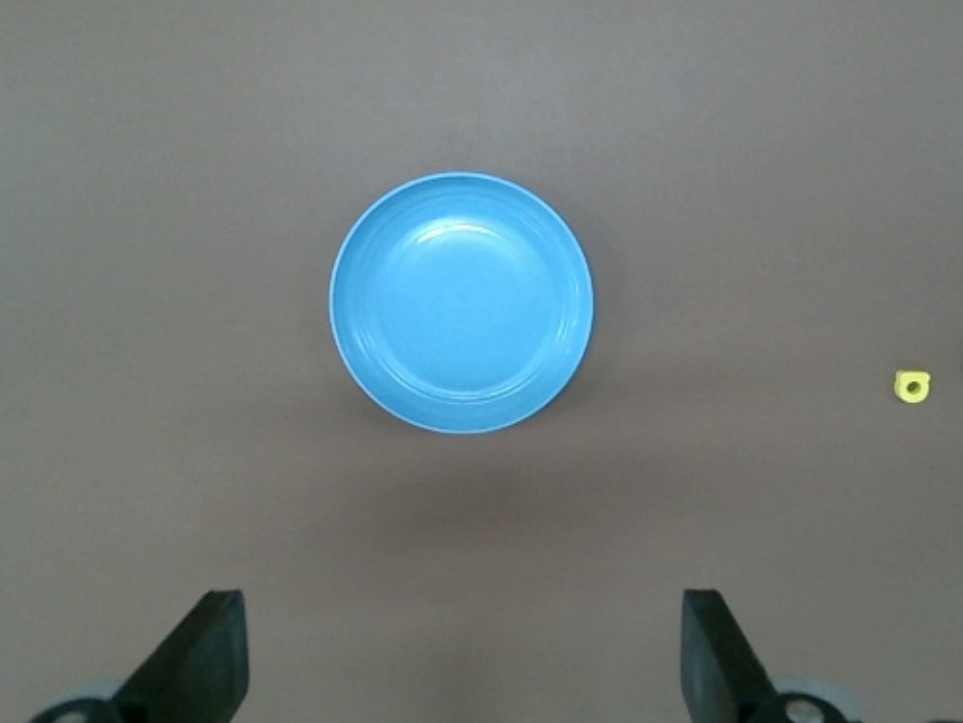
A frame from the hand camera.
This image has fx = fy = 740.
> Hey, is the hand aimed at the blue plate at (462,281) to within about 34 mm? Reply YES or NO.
NO
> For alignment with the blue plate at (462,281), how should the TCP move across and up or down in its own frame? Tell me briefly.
Move 29 mm left and 61 mm up.
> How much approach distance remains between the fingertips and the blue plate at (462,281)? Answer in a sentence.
The approach-axis offset between the TCP and the blue plate at (462,281) is 413 mm.
